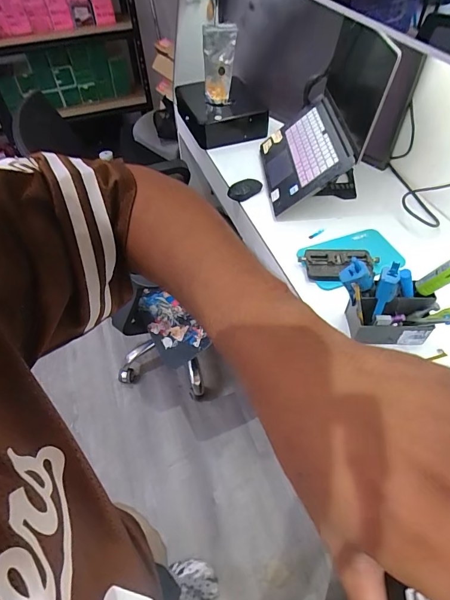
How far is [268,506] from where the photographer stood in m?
1.221

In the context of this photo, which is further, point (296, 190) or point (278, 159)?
point (278, 159)

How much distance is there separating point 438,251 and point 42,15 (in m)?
1.514

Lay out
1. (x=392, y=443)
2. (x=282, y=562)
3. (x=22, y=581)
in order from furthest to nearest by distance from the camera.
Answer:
(x=282, y=562), (x=22, y=581), (x=392, y=443)

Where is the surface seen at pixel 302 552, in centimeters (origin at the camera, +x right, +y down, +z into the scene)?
(23.8, 77.9, 114.3)

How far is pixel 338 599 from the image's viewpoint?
1062 millimetres

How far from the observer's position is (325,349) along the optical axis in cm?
17.3

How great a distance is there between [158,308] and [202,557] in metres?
0.804

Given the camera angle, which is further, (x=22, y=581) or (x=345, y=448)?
(x=22, y=581)

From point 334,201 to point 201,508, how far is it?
3.518 ft

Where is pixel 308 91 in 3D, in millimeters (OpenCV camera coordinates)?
(241, -600, 1084)

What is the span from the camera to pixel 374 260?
0.854 m

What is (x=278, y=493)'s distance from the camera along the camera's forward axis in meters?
1.229

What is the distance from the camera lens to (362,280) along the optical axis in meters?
0.671

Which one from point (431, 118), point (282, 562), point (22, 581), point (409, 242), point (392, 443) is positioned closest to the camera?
point (392, 443)

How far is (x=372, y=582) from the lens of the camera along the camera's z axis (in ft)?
0.515

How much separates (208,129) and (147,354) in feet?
2.830

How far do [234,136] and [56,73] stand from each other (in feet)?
2.963

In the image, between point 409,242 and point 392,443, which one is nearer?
point 392,443

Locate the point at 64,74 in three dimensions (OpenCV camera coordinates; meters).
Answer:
(-0.648, -0.909, 1.526)

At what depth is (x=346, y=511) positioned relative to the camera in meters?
0.140

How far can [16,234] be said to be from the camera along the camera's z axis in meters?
0.238

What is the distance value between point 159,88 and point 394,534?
5.226ft
